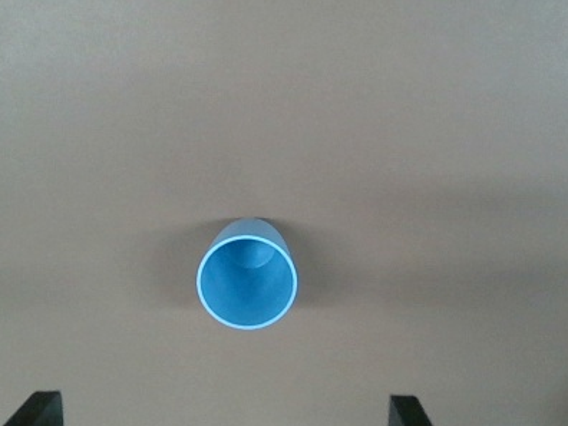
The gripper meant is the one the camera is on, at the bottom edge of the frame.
- fingertip plane to the small matte blue tapered cup at [245, 273]: 36.3 centimetres
